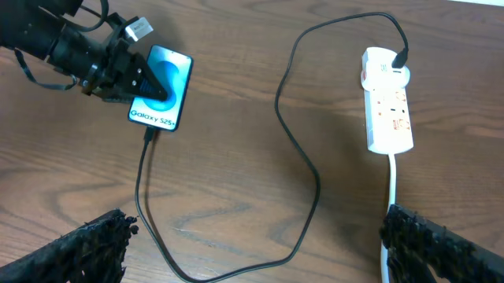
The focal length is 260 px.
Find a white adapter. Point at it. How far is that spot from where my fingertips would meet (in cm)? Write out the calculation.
Where the fingertips would meet: pixel (249, 234), depth ~ 9.5 cm
White adapter: pixel (383, 79), depth ~ 40.8 cm
Ahead = object depth - fingertip depth = 40.8 - 9.5 = 31.3 cm
Right of the fingertips ~ 21.5 cm
Down from the fingertips ~ -13.3 cm
Straight-line distance = sqrt(ahead**2 + right**2 + down**2) = sqrt(31.3**2 + 21.5**2 + (-13.3)**2) = 40.2 cm
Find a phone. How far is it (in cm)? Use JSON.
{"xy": [154, 113], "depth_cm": 41.1}
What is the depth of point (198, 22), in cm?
52.4
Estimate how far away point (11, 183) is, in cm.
37.8
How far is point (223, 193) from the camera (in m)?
0.377
